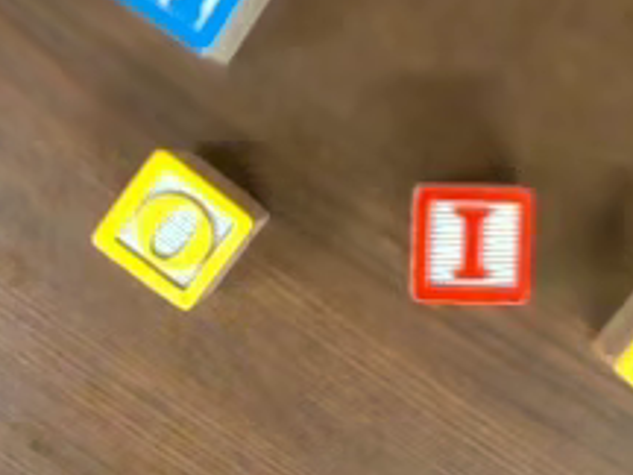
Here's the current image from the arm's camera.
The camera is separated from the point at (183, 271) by 252mm.
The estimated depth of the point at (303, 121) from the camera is 275mm.
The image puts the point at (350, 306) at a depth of 278mm.
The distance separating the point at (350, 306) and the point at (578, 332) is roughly 67mm.
